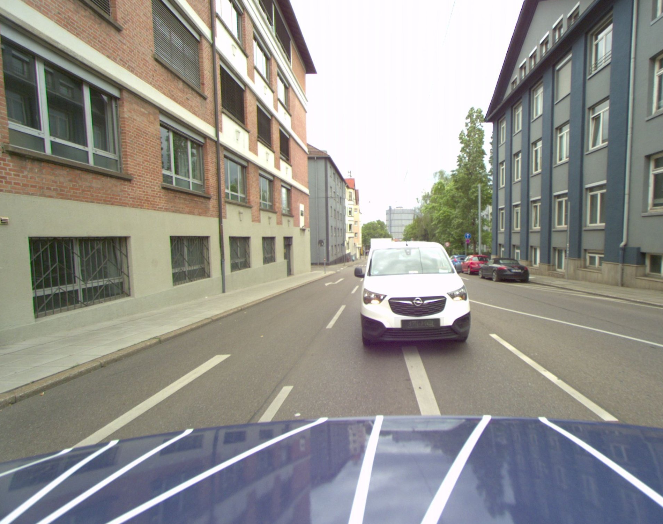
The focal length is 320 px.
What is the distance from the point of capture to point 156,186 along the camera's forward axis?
10139 mm

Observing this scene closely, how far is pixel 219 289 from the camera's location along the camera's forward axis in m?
13.5

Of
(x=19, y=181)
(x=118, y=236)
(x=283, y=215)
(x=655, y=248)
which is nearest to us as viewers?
(x=19, y=181)

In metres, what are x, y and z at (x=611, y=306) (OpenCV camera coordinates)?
(8.88, 1.42, 8.83)

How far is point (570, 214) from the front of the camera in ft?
49.2

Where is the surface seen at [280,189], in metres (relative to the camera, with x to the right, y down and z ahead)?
(-3.10, -4.67, 21.19)

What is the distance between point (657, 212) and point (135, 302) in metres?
17.8

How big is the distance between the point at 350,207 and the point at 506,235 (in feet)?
142

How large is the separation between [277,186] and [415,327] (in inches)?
701

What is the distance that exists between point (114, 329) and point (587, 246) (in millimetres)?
18983

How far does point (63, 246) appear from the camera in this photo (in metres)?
7.69

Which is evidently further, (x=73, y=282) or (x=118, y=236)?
(x=118, y=236)

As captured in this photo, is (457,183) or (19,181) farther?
(457,183)

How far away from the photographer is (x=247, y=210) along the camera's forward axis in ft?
53.2

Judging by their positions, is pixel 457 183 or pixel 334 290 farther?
pixel 457 183

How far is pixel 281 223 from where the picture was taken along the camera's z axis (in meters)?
21.5

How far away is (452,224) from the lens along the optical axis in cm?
4530

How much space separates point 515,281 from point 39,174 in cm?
1956

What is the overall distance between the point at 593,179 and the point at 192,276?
18192 mm

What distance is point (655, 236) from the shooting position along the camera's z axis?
10266 mm

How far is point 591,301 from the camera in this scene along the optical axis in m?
9.80

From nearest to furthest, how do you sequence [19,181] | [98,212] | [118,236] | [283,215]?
[19,181], [98,212], [118,236], [283,215]

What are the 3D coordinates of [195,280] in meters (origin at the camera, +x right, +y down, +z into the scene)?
(-4.67, 0.66, 12.25)
